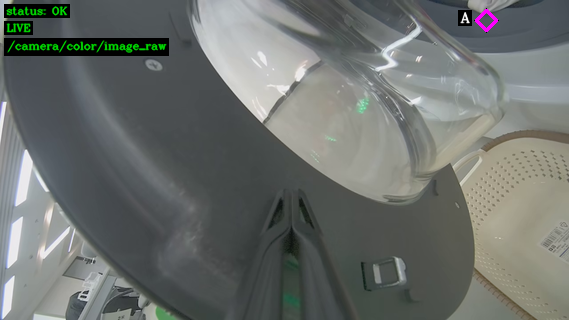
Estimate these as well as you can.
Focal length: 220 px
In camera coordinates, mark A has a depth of 26.0 centimeters.
